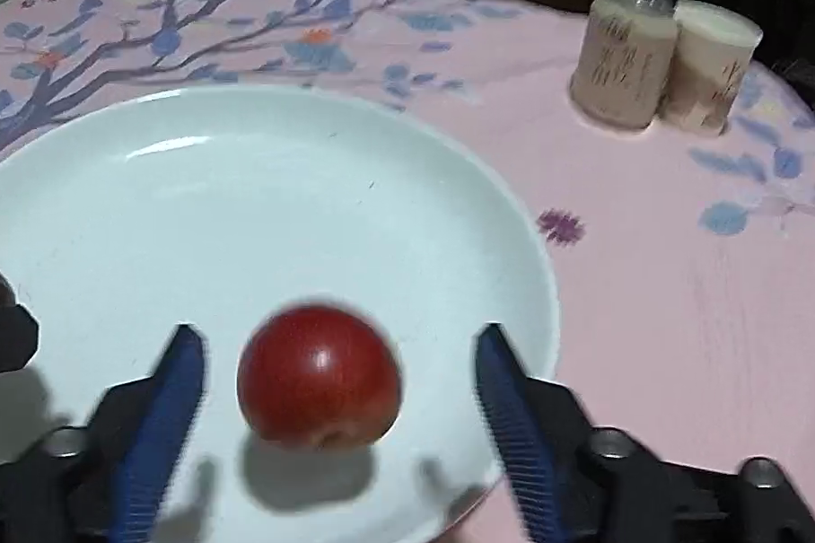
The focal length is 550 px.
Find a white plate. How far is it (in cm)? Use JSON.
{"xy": [211, 209], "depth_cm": 26.0}
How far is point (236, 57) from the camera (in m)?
0.408
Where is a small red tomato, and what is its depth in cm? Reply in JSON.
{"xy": [320, 383], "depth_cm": 12.2}
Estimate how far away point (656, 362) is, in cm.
20.0
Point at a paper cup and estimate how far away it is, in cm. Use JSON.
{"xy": [714, 39], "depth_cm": 29.7}
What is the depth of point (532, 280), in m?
0.199
